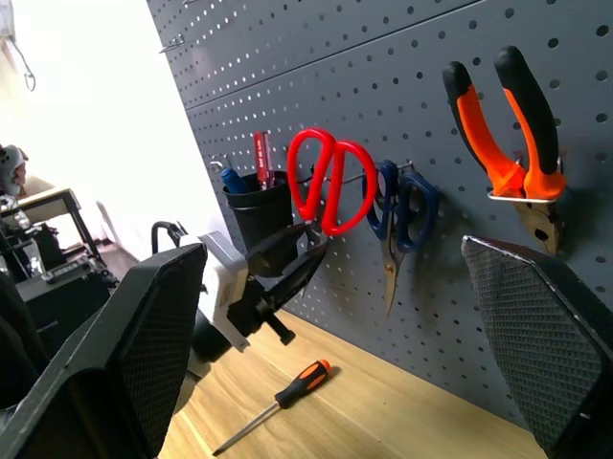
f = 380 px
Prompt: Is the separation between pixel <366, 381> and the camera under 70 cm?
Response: Yes

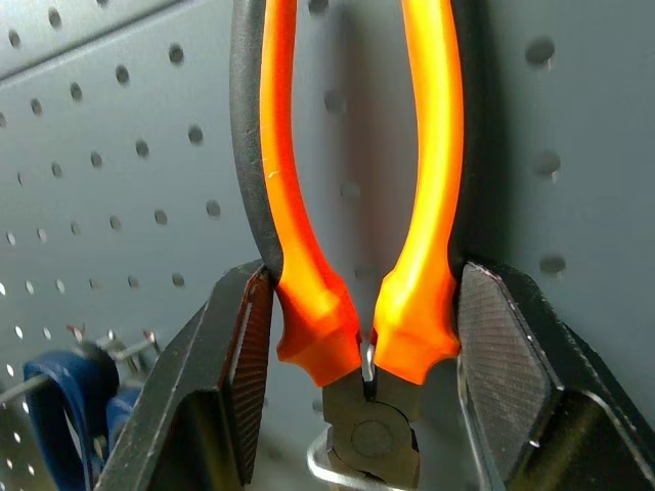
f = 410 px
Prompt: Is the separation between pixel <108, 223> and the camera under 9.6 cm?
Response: No

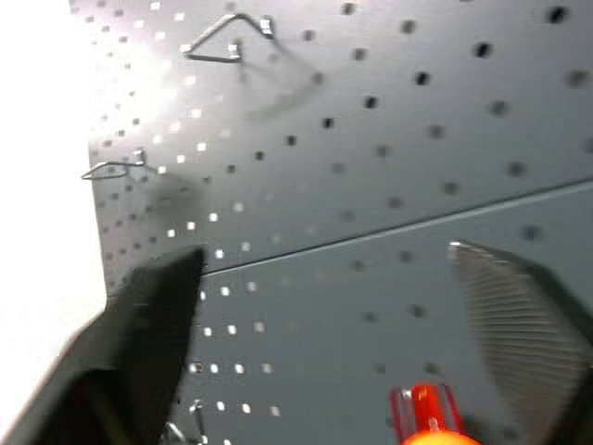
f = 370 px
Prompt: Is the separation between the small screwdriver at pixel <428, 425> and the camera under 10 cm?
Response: No

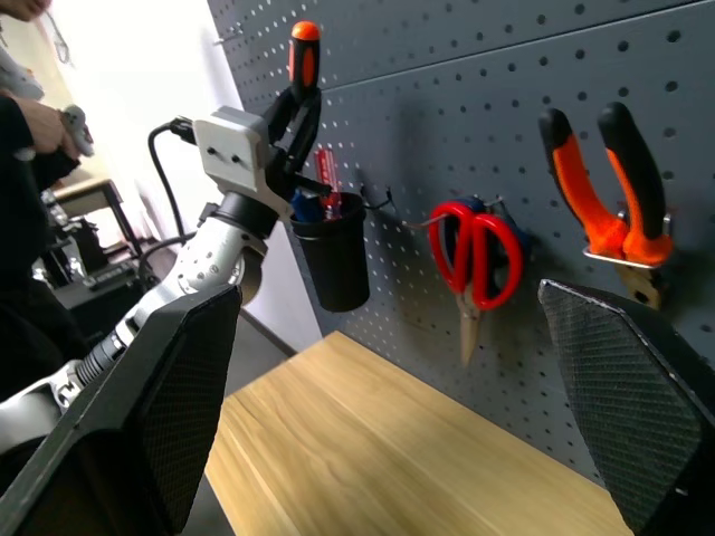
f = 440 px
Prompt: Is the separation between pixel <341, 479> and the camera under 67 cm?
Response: Yes

